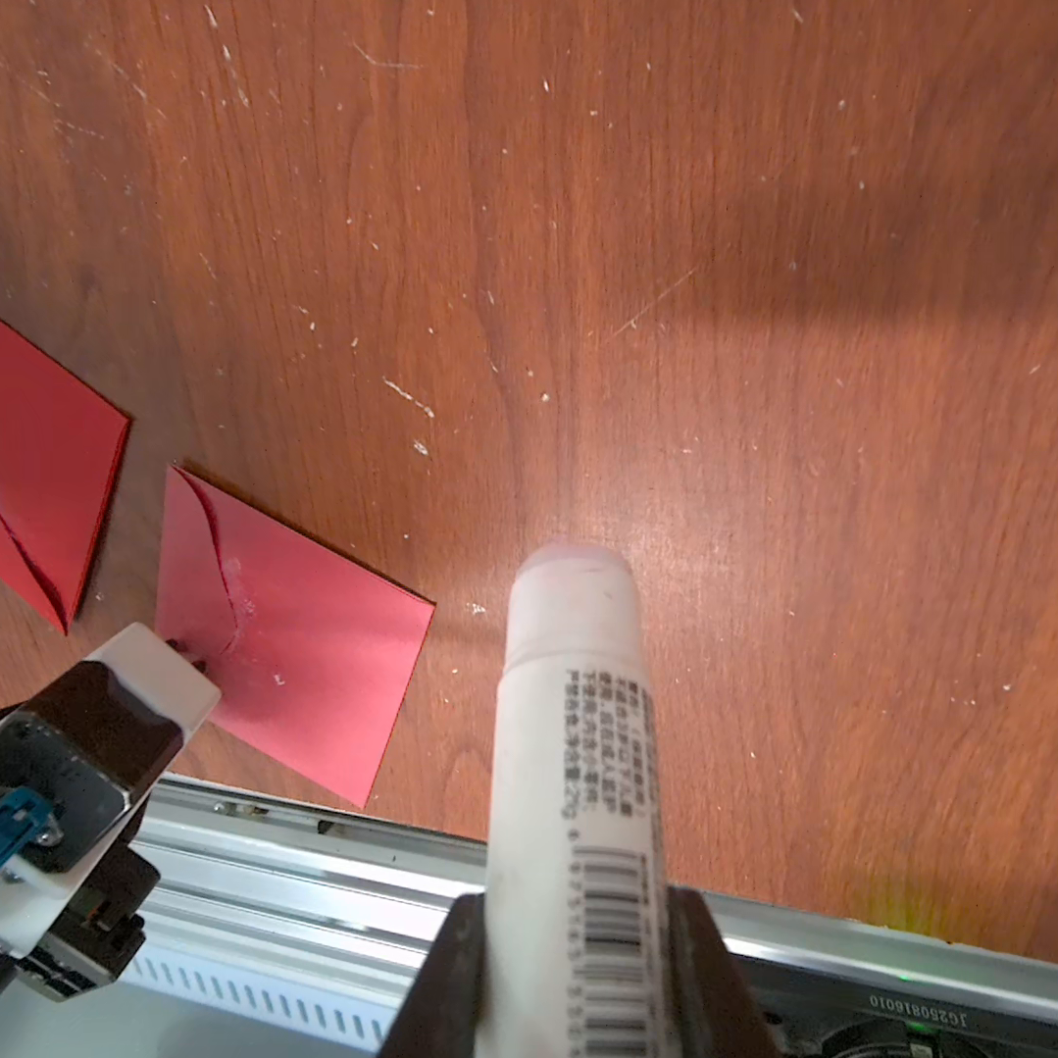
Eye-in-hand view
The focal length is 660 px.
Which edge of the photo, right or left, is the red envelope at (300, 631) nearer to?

left

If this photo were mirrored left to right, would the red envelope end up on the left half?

no

